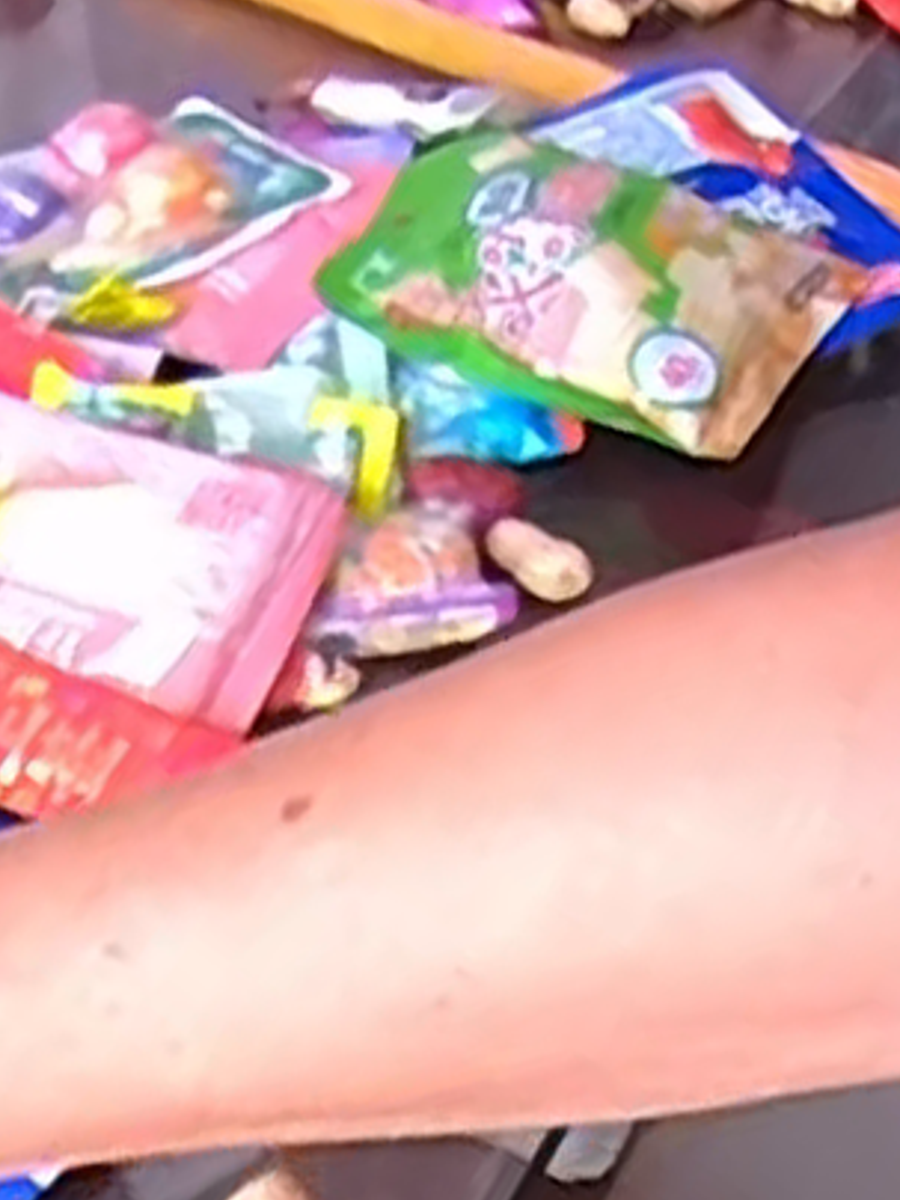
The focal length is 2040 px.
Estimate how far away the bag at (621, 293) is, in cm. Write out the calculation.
Endpoints: (378, 207), (801, 370)
True size: about 14.2 cm
Size in pixels = sqrt((801 - 378)^2 + (370 - 207)^2) = 453 px
Distance from the camera = focal length * true size / size in pixels = 2040 * 14.2 / 453 = 63.9 cm
